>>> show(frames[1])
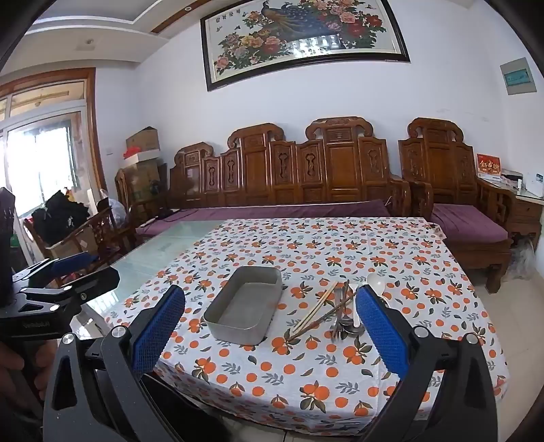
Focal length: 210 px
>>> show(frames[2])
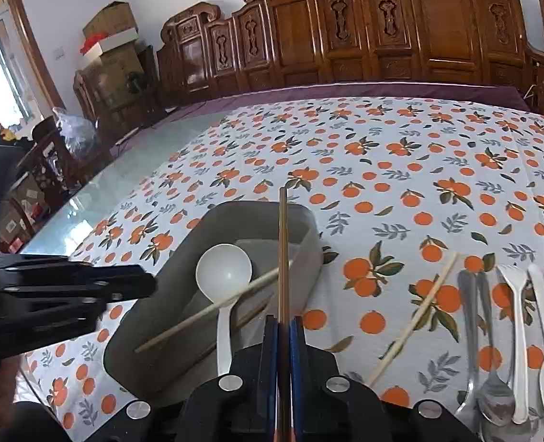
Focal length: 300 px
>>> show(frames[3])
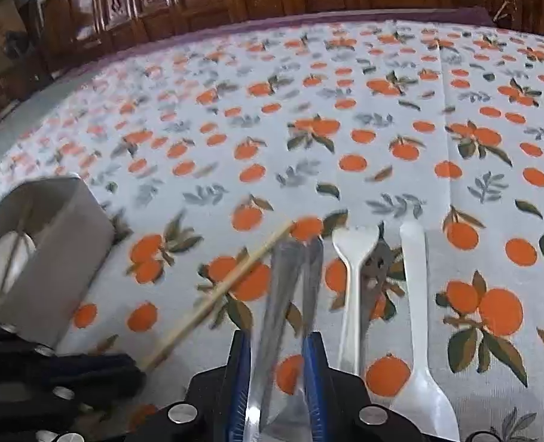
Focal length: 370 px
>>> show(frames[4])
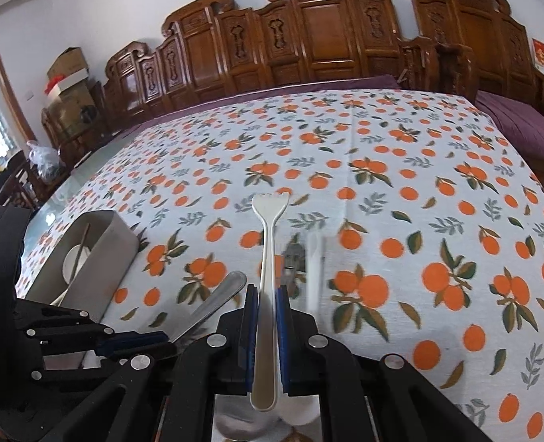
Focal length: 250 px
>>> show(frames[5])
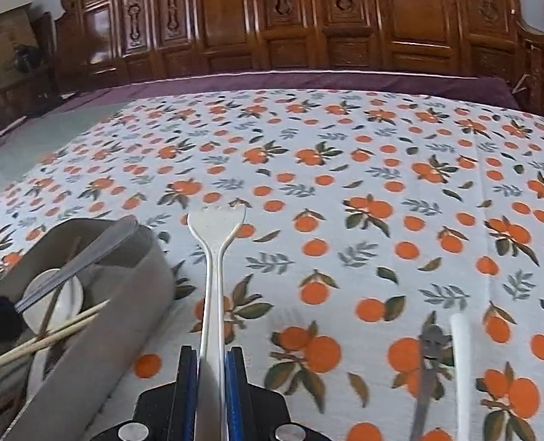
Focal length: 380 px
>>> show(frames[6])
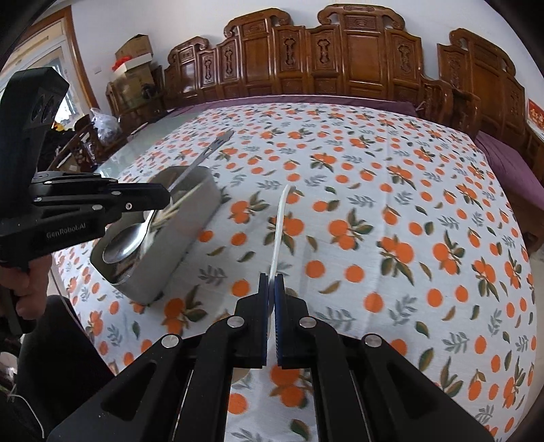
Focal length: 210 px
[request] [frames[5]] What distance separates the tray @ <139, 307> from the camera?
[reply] 0.24 m
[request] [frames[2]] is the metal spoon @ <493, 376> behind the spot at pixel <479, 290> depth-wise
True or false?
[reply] false
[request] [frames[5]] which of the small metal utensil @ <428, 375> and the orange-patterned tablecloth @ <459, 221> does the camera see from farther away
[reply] the orange-patterned tablecloth
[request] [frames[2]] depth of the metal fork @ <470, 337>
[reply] 0.17 m
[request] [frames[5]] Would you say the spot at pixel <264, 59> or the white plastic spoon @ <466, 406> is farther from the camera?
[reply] the spot at pixel <264, 59>
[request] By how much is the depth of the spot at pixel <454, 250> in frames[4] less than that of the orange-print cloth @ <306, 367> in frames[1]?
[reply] 0.13 m
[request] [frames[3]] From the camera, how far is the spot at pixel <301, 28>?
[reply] 0.58 m
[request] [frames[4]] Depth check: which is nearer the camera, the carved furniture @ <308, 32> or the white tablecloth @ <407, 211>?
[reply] the white tablecloth
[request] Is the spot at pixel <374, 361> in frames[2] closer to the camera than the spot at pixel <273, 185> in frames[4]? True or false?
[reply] true
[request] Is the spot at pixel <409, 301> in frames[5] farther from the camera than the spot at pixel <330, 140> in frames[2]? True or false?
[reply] false
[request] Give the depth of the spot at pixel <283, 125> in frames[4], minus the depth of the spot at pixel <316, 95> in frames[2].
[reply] -0.70 m
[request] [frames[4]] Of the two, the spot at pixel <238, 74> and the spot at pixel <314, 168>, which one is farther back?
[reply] the spot at pixel <238, 74>
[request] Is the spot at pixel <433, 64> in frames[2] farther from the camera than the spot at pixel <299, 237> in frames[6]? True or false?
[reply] true
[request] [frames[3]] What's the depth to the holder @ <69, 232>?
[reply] 0.22 m
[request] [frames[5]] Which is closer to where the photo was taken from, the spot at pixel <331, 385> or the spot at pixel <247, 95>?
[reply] the spot at pixel <331, 385>
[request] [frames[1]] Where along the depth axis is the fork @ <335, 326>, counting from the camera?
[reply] 0.38 m
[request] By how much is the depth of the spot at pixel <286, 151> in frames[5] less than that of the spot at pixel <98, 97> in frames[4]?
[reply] 1.08 m
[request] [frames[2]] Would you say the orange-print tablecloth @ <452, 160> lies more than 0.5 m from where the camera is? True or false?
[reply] false
